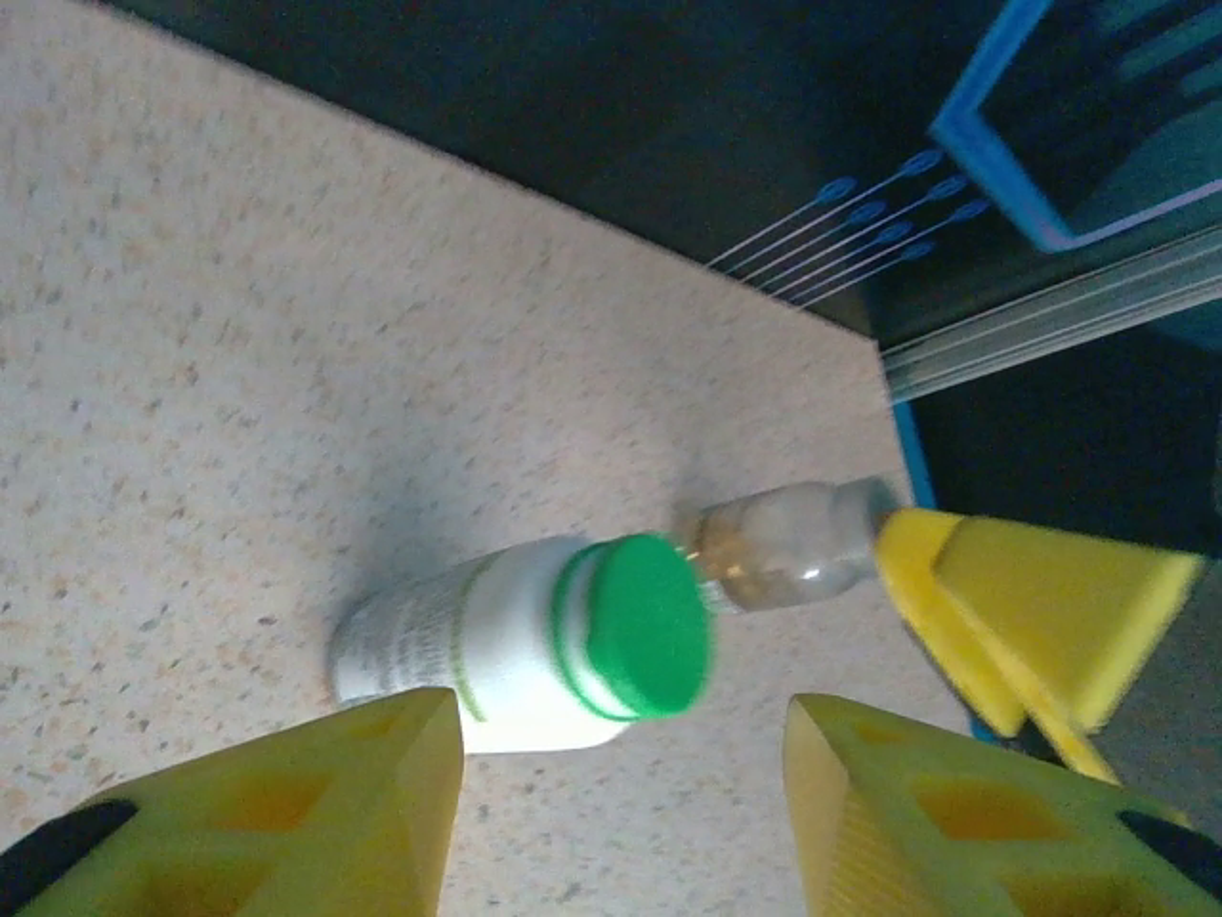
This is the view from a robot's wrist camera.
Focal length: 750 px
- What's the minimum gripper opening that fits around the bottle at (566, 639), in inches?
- around 1.8 in
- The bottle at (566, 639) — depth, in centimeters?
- around 15.4 cm
